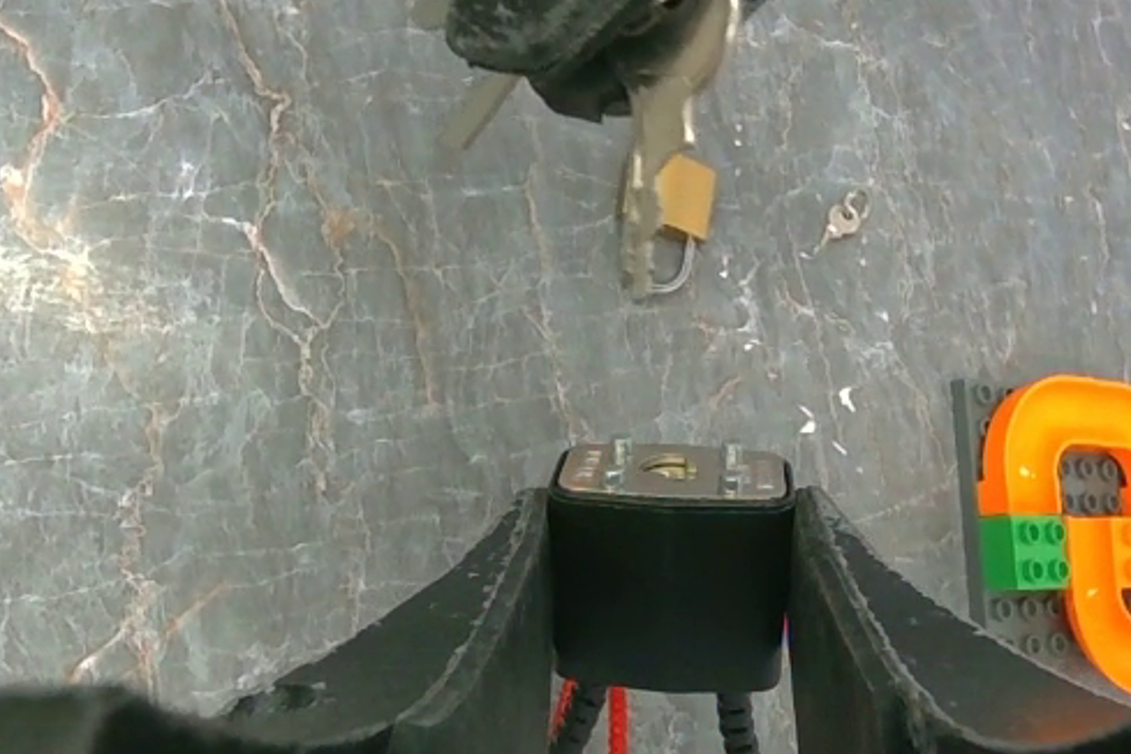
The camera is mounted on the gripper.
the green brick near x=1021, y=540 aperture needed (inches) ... 1.4
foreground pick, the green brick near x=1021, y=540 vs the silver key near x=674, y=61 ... silver key
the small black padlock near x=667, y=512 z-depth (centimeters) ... 13.1
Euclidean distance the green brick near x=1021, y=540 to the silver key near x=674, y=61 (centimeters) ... 37.2
